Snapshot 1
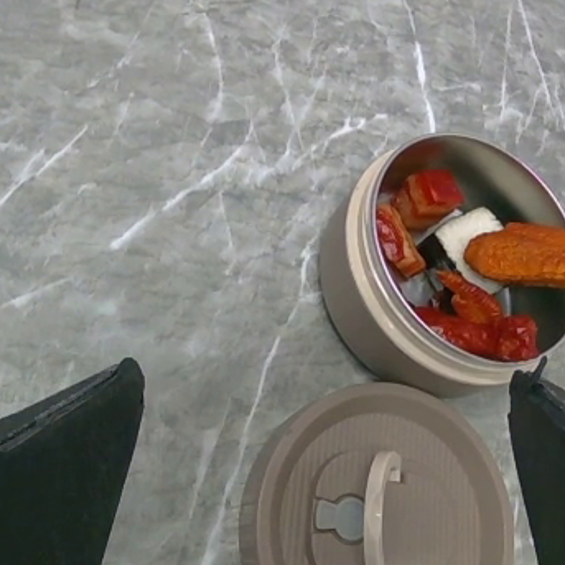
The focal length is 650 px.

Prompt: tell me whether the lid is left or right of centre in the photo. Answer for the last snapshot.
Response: right

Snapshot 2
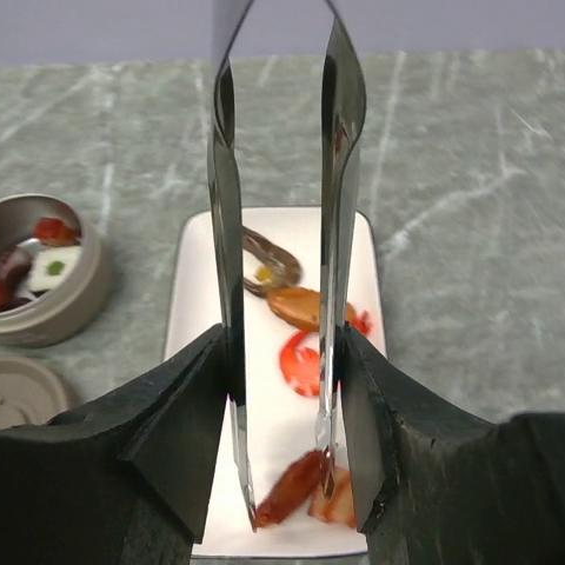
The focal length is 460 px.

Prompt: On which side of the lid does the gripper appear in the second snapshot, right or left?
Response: right

